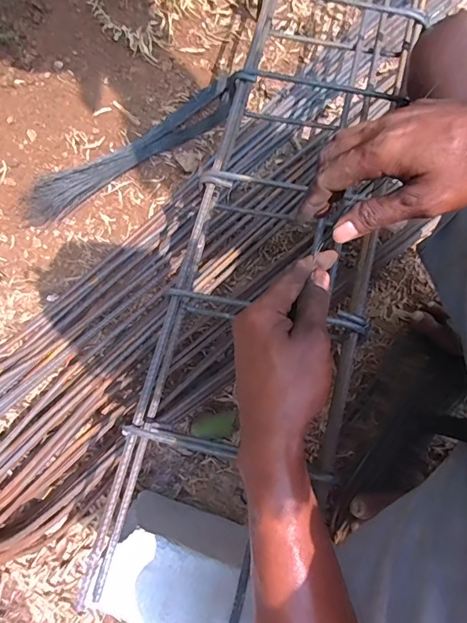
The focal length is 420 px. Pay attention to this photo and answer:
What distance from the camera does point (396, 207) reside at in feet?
0.967

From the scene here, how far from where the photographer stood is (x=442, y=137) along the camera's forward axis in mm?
267

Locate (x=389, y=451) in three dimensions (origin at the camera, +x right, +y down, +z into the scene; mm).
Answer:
(267, 239, 723)

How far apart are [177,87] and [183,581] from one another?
82.1 centimetres

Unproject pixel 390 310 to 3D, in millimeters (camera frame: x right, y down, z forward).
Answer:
(288, -2, 774)

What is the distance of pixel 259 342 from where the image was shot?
30.4 centimetres

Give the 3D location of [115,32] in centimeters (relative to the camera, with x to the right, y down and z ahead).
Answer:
(-22.1, -52.0, 78.9)

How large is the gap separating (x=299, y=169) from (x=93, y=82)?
417mm

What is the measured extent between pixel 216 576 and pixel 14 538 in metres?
0.330

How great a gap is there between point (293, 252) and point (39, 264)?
455 millimetres

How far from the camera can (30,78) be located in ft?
2.508

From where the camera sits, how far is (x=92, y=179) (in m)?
0.726

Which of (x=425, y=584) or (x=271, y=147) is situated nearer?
(x=425, y=584)

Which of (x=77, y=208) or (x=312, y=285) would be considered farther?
(x=77, y=208)

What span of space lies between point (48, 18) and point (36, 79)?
0.112 meters

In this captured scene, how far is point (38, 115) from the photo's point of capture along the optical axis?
76.0 centimetres

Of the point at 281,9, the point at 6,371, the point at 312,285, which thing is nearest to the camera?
the point at 312,285

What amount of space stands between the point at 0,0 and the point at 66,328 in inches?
23.62

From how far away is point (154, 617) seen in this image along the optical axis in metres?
0.493

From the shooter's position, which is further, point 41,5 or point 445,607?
point 41,5

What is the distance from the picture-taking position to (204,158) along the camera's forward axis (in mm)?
806

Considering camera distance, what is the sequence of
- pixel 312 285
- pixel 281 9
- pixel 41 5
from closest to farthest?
pixel 312 285
pixel 41 5
pixel 281 9

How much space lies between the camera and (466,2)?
0.964 meters
